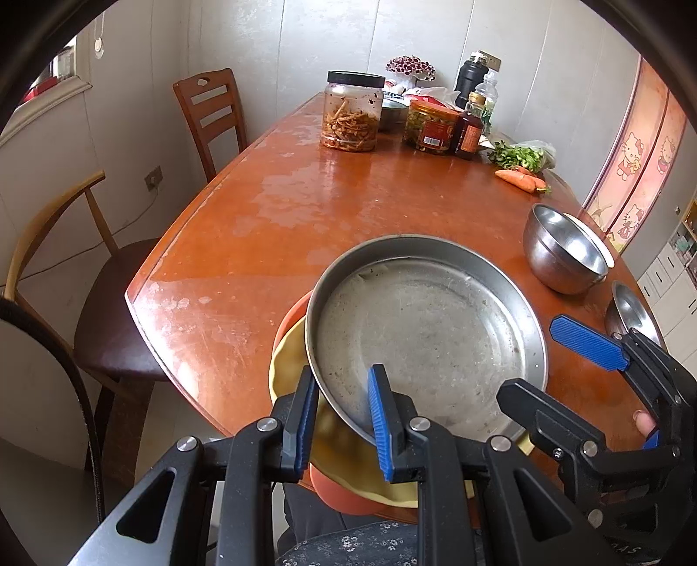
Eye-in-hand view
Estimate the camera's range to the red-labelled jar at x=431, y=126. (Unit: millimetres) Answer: ~398 mm
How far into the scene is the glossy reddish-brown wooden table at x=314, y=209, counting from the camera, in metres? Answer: ~0.269 m
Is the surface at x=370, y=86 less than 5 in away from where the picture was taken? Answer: no
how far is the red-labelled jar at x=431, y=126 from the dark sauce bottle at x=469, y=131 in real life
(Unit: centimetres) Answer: ~8.7 cm
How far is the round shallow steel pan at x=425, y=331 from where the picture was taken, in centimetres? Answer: ~14.8 cm
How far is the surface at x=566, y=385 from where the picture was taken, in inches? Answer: ~6.6 in
